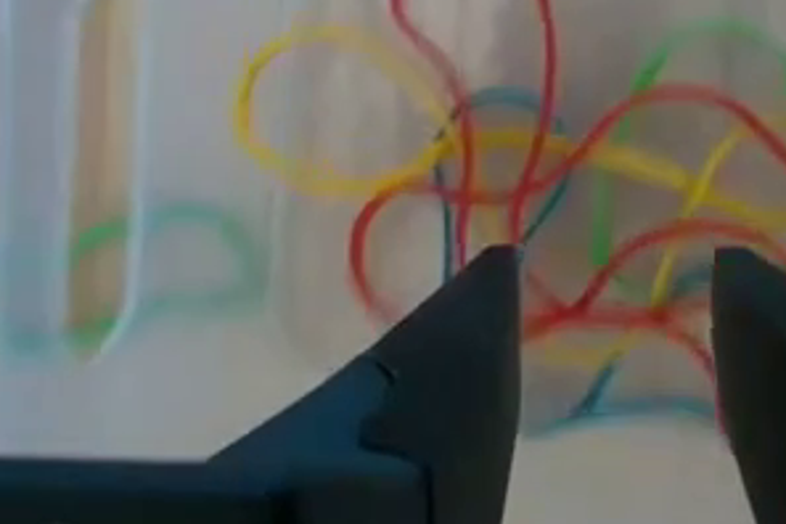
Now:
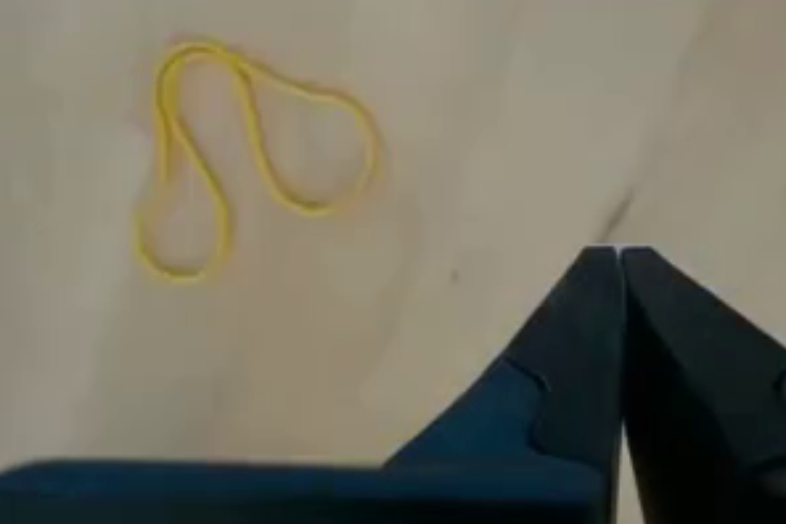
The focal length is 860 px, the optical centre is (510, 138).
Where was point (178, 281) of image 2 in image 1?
out of view
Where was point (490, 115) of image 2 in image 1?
out of view
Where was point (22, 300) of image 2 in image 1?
out of view
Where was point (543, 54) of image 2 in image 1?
out of view
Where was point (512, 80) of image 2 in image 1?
out of view
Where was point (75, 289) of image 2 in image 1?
out of view
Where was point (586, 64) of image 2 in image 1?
out of view
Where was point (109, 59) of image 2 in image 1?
out of view
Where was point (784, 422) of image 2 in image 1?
on the gripper
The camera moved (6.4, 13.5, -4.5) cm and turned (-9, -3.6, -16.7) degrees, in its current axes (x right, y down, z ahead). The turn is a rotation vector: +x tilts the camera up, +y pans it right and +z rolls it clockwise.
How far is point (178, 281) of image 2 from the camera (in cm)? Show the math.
In image 1: out of view, so can't triangulate
Depth by eye ≈ 28.9 cm
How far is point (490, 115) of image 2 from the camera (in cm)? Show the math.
In image 1: out of view, so can't triangulate
Depth by eye ≈ 25.7 cm
